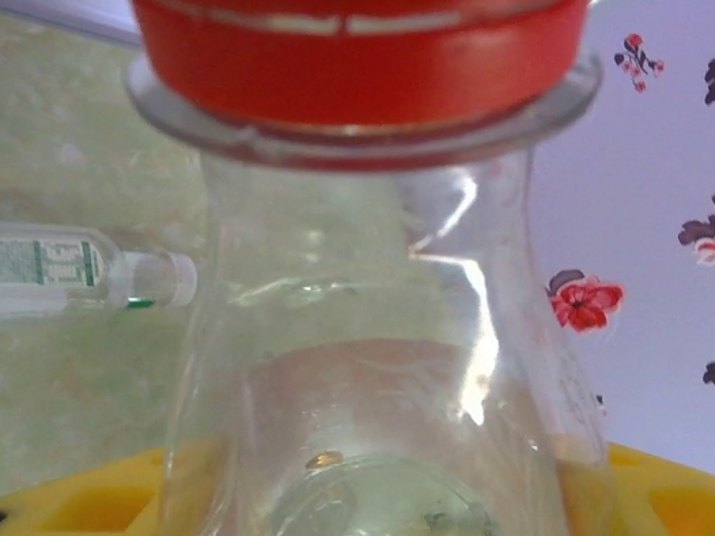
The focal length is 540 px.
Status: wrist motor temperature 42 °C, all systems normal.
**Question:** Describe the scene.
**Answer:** A clear, empty-looking bottle with a red cap fills the middle of the view, with yellow gripper parts on either side of it. Another clear bottle with a white cap and a green-and-white label lies to the left on a mottled greenish surface. On the right is a pale lilac surface with a red and dark floral pattern.

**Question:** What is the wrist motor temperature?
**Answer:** The wrist motor temperature is 42 °C.

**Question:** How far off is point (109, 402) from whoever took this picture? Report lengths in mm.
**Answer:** 370

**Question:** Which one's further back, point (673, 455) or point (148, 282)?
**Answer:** point (673, 455)

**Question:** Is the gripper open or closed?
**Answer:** Partly open, around a bottle.

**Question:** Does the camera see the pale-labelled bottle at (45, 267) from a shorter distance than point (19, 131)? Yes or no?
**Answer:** yes

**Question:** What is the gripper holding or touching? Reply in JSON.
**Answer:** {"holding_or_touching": "clear bottle with a red cap"}

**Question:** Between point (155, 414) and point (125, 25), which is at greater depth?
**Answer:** point (125, 25)

